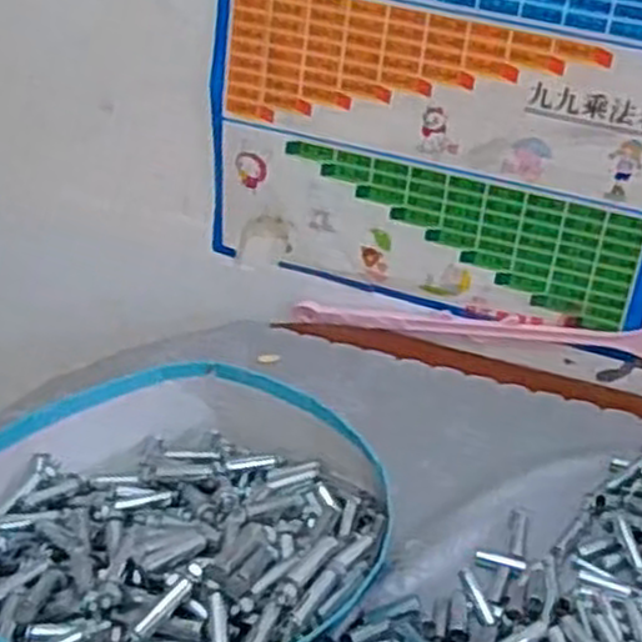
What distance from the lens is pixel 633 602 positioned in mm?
628

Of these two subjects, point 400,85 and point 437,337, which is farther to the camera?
point 437,337

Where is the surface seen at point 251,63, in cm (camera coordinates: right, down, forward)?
(-6.7, -25.3, 91.1)

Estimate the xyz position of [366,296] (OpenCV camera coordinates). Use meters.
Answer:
(0.049, -0.026, 0.983)

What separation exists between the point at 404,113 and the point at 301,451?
1.157 feet

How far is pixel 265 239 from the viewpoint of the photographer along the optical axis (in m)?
1.01

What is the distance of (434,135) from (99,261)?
1.544 ft

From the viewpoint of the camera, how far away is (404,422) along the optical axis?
33.02 inches

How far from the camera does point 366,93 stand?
882mm

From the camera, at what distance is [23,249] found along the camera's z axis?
46.47 inches

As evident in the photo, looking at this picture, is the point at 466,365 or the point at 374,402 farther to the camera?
the point at 466,365

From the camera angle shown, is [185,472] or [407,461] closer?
[185,472]

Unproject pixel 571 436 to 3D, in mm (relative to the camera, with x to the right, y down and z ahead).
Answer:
(227, 105, 826)

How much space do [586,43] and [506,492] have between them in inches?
15.42

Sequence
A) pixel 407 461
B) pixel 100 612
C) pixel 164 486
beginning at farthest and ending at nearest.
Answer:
pixel 407 461, pixel 164 486, pixel 100 612

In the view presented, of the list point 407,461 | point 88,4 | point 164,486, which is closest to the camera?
point 164,486

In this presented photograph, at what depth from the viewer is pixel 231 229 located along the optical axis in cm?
101.9

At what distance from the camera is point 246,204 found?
99.3 cm

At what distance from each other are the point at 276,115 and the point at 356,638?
53.0 cm

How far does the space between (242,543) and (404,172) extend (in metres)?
0.46

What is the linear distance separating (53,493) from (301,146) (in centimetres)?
43.2

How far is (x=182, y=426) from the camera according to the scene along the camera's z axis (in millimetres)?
742

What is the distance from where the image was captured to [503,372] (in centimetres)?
93.4
